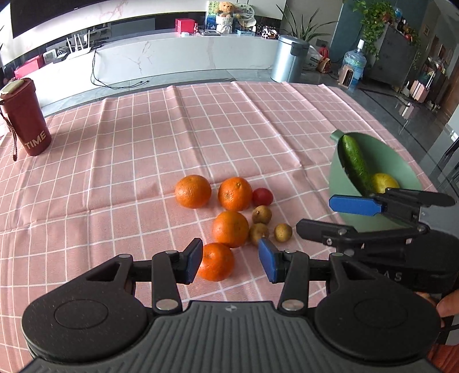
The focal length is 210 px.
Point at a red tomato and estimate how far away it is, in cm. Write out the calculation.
Position in the image: (263, 197)
Endpoints: (252, 197), (273, 196)
Size in the image = √((273 - 252)² + (197 - 196)²) = 21 px
Physical size ≈ 2.9 cm
Depth = focal length × physical size / size in the image = 210 × 2.9 / 21 = 29.0 cm
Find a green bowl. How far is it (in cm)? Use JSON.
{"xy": [381, 158], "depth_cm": 34.0}
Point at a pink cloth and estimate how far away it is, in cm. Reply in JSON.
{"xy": [96, 198], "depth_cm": 27.5}
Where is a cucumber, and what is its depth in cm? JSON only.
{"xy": [359, 174], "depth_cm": 29.3}
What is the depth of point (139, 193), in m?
0.292
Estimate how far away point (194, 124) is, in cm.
40.6
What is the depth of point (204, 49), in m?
1.411
